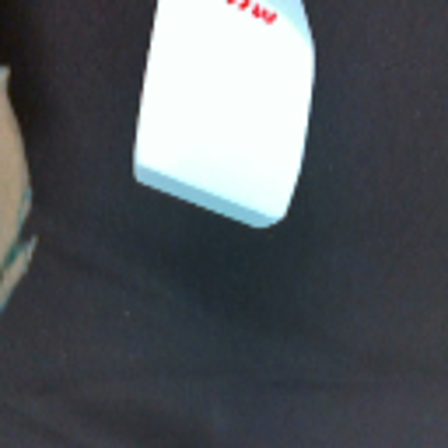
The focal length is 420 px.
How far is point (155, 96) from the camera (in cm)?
12.7
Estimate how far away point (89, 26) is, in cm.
18.0
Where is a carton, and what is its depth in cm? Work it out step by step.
Pixel: (229, 106)
Edges: (145, 93), (307, 118)
Apparent size = √((307 - 145)² + (118 - 93)²) = 164 px
Real size ≈ 5.1 cm
Distance = focal length × real size / apparent size = 420 × 5.1 / 164 = 13.1 cm
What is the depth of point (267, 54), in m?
0.13
